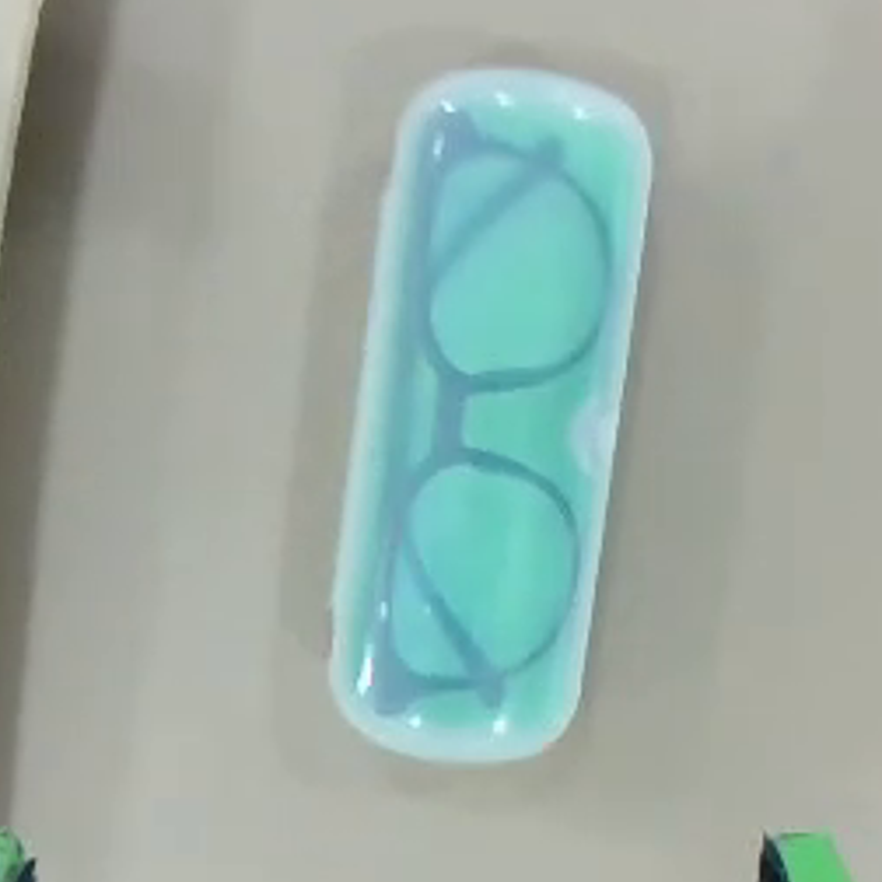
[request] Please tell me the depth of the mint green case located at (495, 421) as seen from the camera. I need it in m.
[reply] 0.291 meters
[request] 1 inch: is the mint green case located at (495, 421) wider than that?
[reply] yes
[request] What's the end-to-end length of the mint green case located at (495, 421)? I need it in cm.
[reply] 17.3 centimeters
